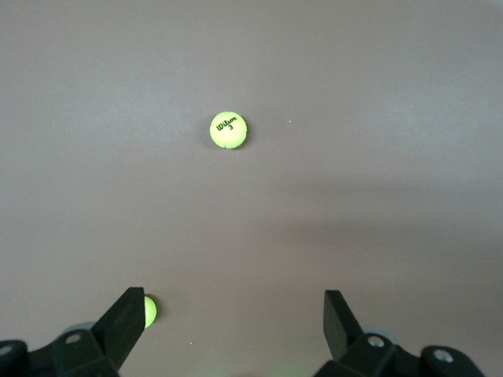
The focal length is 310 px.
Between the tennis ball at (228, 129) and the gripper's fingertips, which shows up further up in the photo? the tennis ball at (228, 129)
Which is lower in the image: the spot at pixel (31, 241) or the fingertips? the fingertips
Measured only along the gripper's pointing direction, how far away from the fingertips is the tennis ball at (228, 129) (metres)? ~0.397 metres
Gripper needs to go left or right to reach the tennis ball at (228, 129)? left
